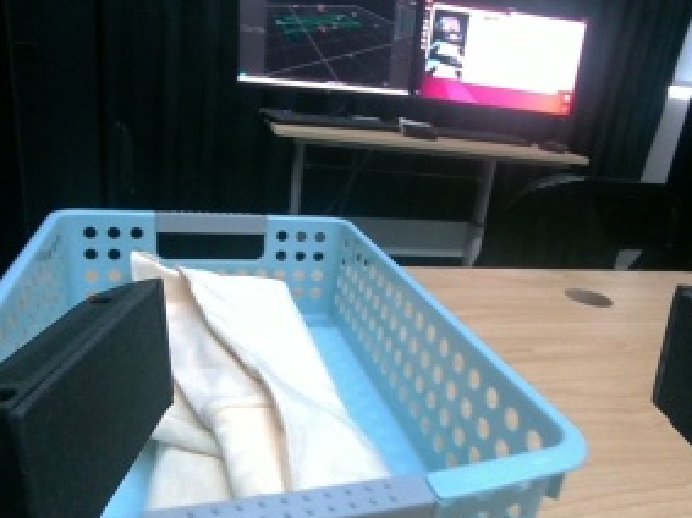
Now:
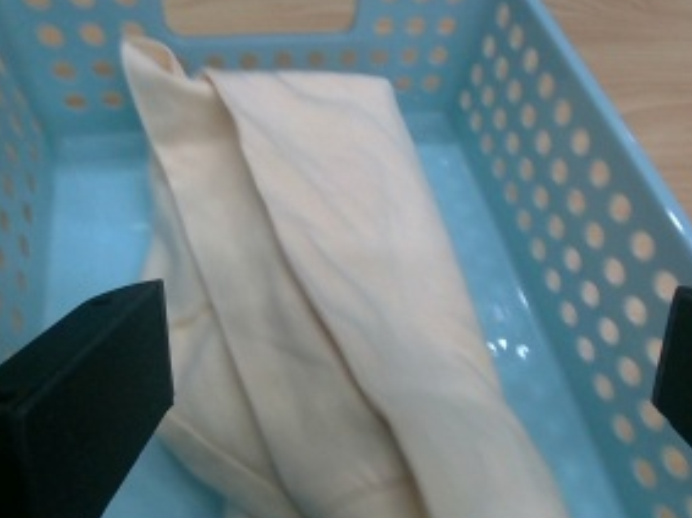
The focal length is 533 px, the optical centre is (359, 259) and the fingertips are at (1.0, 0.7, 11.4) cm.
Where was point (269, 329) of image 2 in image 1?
[197, 361]
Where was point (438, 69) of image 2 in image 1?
[318, 283]
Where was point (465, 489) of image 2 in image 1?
[306, 414]
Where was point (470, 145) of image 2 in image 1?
[345, 328]
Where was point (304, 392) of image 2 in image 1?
[213, 377]
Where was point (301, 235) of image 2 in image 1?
[223, 323]
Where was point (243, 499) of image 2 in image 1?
[171, 437]
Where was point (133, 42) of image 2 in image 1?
[138, 253]
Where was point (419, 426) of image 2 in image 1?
[279, 383]
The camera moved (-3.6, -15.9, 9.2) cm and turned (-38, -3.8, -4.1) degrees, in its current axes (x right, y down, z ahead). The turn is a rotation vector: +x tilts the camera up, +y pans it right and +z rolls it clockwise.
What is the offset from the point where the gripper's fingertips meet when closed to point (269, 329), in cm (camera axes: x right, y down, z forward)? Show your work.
In image 1: (197, 361)
Lens distortion: small
With the camera's turn undone = (197, 361) rotated by (38, 3.8, 4.1) degrees = (227, -25)
Disparity in y = -25 - 329 = -354 px
Pixels from centre = -25 - 259 = -284 px
Depth = (focal length · move down - pixels from centre · move ahead) / disparity = (533 · (-15.9) - (-284) · 9.2) / (-354) = (-8474.7 - (-2612.8)) / (-354) = -5861.9 / (-354) = 16.6 cm
Right of the camera = (x - centre x) · depth / focal length = (269 - 359) · 16.6 / 533 = -2.8 cm
Down from the camera = (y - centre y) · depth / focal length = (329 - 259) · 16.6 / 533 = 2.2 cm
From the fingertips = (right, down, depth) - fingertips = (-2.8, 2.2, 16.6) - (1.0, 0.7, 11.4) = (-3.8, 1.5, 5.2) cm
Between the fingers? no
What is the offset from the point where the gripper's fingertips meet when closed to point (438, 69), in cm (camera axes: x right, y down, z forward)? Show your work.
In image 1: (318, 283)
Lens distortion: small
With the camera's turn undone = (318, 283) rotated by (38, 3.8, 4.1) degrees = (363, -122)
Disparity in y = -122 - 69 = -191 px
Pixels from centre = -122 - 259 = -381 px
Depth = (focal length · move down - pixels from centre · move ahead) / disparity = (533 · (-15.9) - (-381) · 9.2) / (-191) = (-8474.7 - (-3505.2)) / (-191) = -4969.5 / (-191) = 26.0 cm
Right of the camera = (x - centre x) · depth / focal length = (438 - 359) · 26.0 / 533 = 3.9 cm
Down from the camera = (y - centre y) · depth / focal length = (69 - 259) · 26.0 / 533 = -9.3 cm
From the fingertips = (right, down, depth) - fingertips = (3.9, -9.3, 26.0) - (1.0, 0.7, 11.4) = (2.9, -10.0, 14.6) cm
Between the fingers? no
